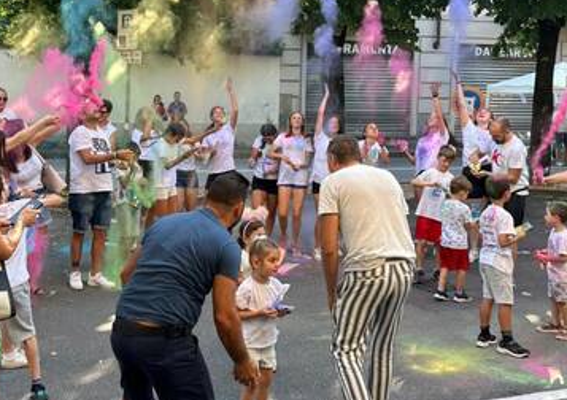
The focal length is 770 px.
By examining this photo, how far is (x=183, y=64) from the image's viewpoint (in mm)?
17935

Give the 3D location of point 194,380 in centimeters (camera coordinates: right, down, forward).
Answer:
(-39, 78, 341)

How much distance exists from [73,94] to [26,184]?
5805mm

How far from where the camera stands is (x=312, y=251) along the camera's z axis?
9567 millimetres

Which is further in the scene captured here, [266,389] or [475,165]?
[475,165]

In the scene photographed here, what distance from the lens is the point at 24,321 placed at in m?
4.69

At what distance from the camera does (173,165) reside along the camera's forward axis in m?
8.82

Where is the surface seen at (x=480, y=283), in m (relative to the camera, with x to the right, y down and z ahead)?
(2.06, 0.87, 8.22)

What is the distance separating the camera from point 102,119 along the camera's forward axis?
7.66 metres

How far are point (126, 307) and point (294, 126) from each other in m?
5.93

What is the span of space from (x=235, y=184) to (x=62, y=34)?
11.4 meters

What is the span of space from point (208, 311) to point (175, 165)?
2488mm

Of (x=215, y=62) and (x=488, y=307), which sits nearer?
(x=488, y=307)

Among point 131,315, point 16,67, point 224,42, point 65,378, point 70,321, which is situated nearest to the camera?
point 131,315

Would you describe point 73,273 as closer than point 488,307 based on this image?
No

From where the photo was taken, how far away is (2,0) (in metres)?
24.2

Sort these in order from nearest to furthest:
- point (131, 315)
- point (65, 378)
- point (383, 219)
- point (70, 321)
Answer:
point (131, 315) < point (383, 219) < point (65, 378) < point (70, 321)

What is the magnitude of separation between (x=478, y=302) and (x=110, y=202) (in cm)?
374

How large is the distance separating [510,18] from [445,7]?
4.85 feet

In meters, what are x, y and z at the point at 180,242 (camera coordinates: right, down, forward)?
(-0.45, 0.18, 3.40)

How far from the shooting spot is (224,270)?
342 cm

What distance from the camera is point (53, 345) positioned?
19.4ft

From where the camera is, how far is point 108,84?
46.0ft
